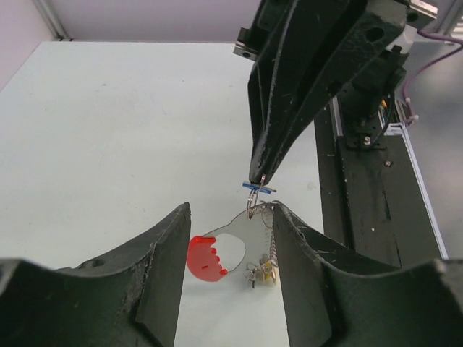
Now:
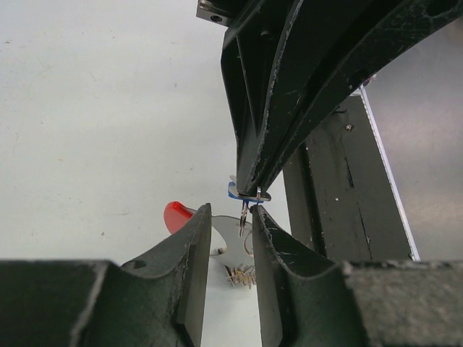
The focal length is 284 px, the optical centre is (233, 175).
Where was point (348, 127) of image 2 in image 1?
[387, 163]
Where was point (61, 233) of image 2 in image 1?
[126, 234]
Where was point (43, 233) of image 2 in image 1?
[112, 233]
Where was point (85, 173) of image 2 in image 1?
[150, 187]
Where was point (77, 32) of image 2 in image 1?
[155, 77]
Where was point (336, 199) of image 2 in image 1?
[372, 229]
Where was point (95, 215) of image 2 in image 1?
[154, 222]
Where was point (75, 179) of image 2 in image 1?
[142, 192]
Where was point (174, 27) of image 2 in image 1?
[233, 74]
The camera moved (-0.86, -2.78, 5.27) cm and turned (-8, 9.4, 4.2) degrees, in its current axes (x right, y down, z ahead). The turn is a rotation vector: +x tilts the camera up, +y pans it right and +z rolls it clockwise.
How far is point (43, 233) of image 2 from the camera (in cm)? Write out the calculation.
Match in image 1: (112, 233)
Lens distortion: small
With the camera's turn undone = (112, 233) rotated by (8, -9.4, -4.2) degrees = (59, 207)
Parallax in y = 207 - 233 = -26 px
Pixels from centre = 207 - 175 = 32 px
Depth = (focal length · move down - pixels from centre · move ahead) / parallax = (284 · (-2.78) - 32 · 5.27) / (-26) = (-789.52 - 168.64) / (-26) = -958.16 / (-26) = 36.9 cm
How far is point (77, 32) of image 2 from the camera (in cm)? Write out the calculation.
Match in image 1: (155, 77)
Lens distortion: small
With the camera's turn undone = (155, 77) rotated by (8, -9.4, -4.2) degrees = (85, 30)
Parallax in x = 85 - 77 = 8 px, too small to triangulate
Depth ≈ 53.1 cm
